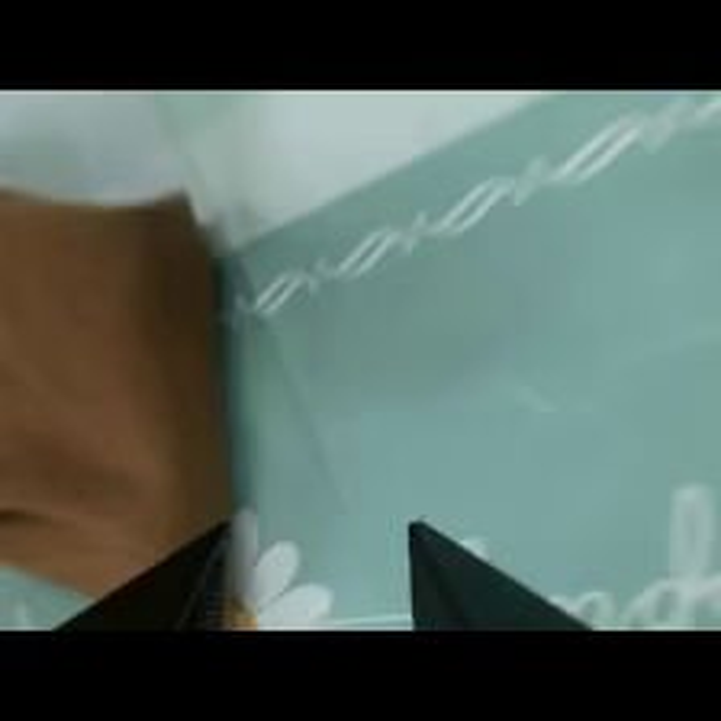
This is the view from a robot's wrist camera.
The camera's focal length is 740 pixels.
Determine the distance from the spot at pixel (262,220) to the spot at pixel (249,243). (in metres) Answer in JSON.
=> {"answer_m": 0.009}
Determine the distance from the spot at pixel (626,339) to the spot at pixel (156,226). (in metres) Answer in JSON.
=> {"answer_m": 0.151}
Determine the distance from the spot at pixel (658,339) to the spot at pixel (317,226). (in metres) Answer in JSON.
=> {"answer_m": 0.104}
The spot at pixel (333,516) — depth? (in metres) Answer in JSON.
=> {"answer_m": 0.256}
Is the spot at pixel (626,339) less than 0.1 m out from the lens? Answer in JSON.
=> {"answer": false}
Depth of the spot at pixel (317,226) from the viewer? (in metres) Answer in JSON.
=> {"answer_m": 0.230}
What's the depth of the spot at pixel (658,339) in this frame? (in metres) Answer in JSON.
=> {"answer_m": 0.183}
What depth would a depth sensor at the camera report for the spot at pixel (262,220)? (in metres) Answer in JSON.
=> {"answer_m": 0.241}
